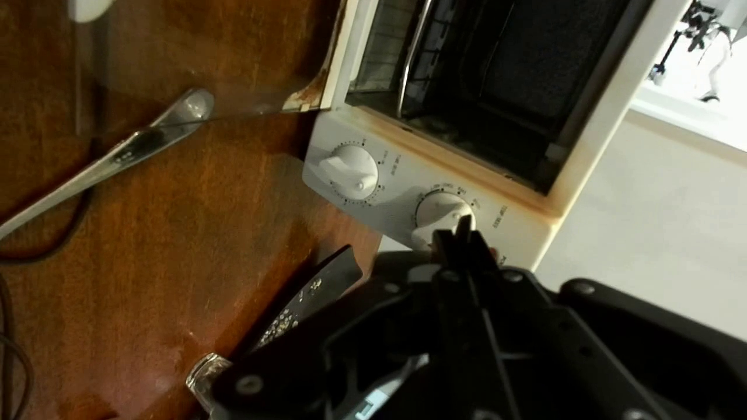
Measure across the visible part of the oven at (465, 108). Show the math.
Actual span ≈ 18.3 cm
Edge pixels: (327, 85), (610, 134)
Apparent span = √((610 − 327)² + (134 − 85)²) = 287 px
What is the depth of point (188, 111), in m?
0.237
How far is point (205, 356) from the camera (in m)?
0.388
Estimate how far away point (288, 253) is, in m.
0.427
